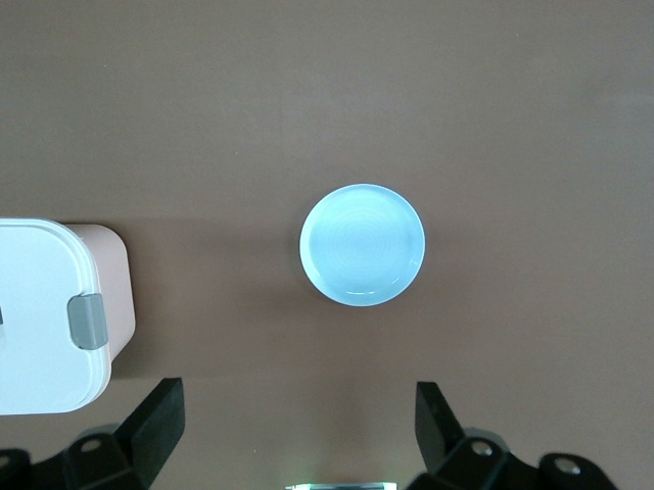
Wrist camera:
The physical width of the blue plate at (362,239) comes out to 18.4 cm.
